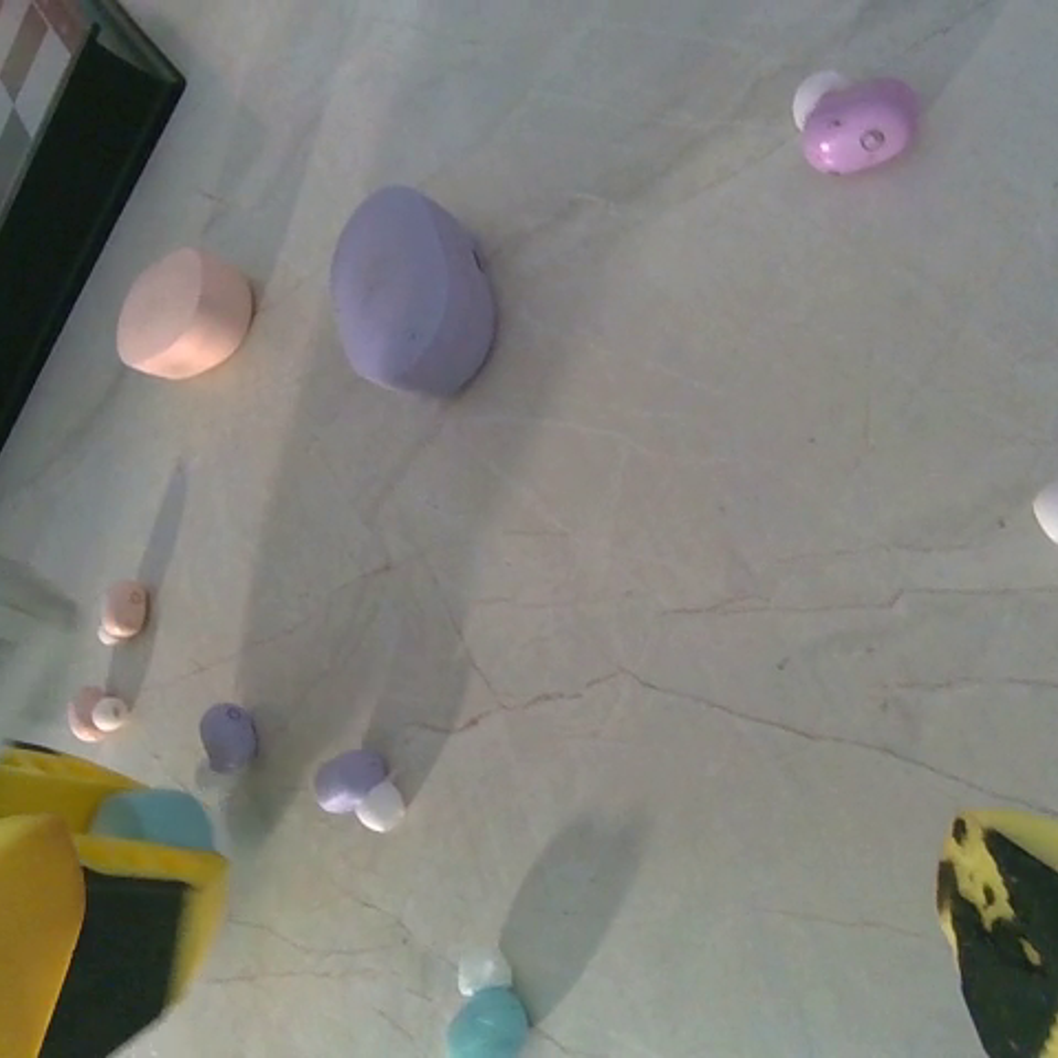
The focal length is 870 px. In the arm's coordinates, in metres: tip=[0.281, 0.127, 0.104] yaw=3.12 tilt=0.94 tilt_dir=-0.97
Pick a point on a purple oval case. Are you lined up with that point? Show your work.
Purple oval case: pixel (411, 292)
Spot straight below the gripper: (813, 813)
Error right in the image: about -0.081 m
Error up in the image: about 0.126 m
Image right, in the arm's axes = (cos(yaw), sin(yaw)) = (cos(3.12), sin(3.12)) = (-1.000, 0.022)
Image up, in the arm's axes = (-sin(yaw), cos(yaw)) = (-0.022, -1.000)
Move = error right * image right + error up * image up = -0.081 * (-1.000, 0.022) + 0.126 * (-0.022, -1.000) = (0.078, -0.128) m
New position = tip + move = (0.281, 0.127) + (0.078, -0.128) = (0.359, -0.001) m
Length of the move = sqrt(0.078^2 + (-0.128)^2) = 0.150 m
Lined up (within 0.02 m)? 0.150 >= 0.02, so no
